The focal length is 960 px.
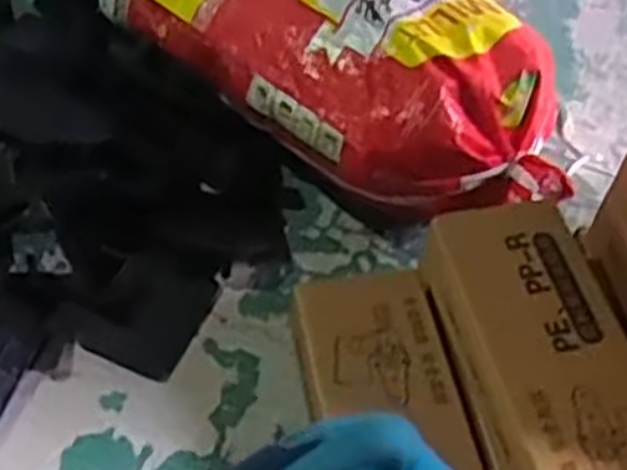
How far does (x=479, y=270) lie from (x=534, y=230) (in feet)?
0.23

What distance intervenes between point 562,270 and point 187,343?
0.38 metres

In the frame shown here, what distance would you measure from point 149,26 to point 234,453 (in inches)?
21.02

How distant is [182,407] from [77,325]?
13.8cm

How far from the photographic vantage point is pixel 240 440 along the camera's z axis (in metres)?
0.91

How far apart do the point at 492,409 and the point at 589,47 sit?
625mm

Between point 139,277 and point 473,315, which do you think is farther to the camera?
point 139,277

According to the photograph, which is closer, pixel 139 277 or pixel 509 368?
pixel 509 368

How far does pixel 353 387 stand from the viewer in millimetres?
874

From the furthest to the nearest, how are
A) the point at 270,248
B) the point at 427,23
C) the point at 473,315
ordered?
the point at 270,248
the point at 427,23
the point at 473,315

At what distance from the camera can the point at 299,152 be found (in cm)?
104.4

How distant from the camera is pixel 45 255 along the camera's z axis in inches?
40.16

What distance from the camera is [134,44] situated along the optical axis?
114.1cm

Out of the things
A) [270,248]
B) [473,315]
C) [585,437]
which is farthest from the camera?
[270,248]

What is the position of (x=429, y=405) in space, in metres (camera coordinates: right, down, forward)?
(0.104, 0.152, 0.853)

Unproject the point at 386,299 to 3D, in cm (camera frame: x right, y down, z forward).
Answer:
(7.2, 6.3, 94.2)

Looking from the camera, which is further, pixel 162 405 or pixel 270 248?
pixel 270 248

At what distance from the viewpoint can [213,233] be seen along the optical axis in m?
1.04

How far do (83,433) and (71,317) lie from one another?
0.390 feet

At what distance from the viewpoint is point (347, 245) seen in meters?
1.07

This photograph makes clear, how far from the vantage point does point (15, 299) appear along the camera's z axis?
36.80 inches

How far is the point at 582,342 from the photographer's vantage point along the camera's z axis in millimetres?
822

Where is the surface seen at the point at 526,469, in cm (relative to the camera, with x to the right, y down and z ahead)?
(17.3, 19.0, 77.9)
